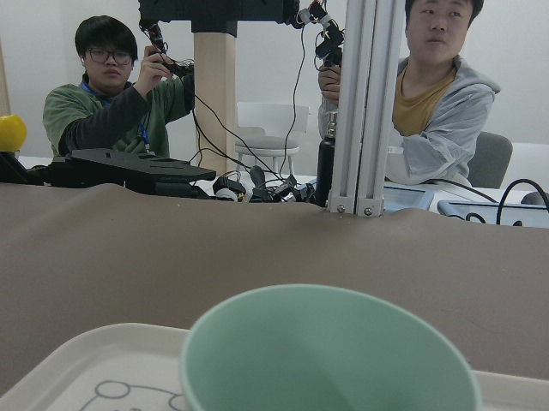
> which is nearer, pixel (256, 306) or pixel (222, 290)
pixel (256, 306)
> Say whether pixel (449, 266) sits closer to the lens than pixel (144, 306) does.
No.
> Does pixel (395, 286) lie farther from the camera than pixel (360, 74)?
No.
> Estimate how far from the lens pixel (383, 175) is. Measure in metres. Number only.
0.480
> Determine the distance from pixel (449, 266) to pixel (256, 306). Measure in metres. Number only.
0.269
